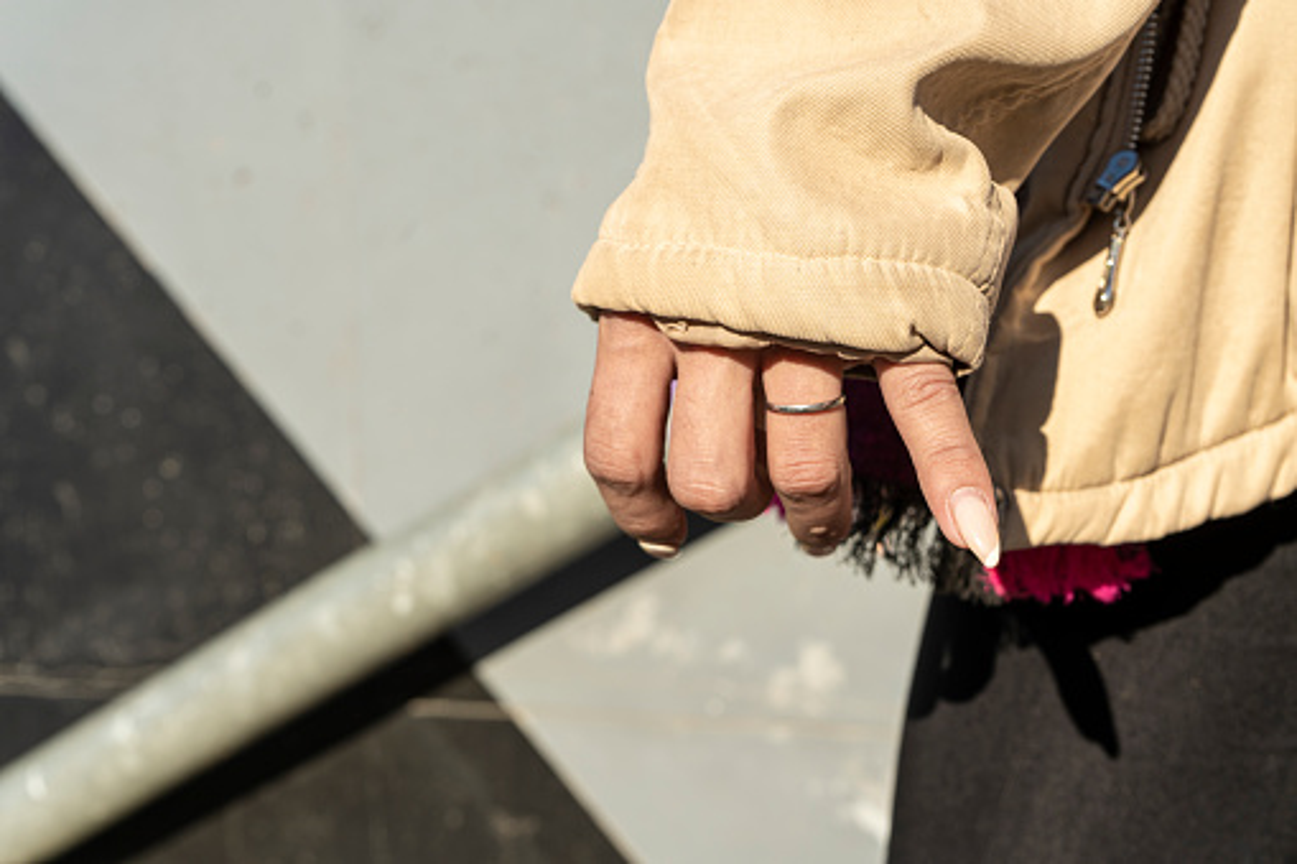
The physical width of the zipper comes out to 10 millimeters.
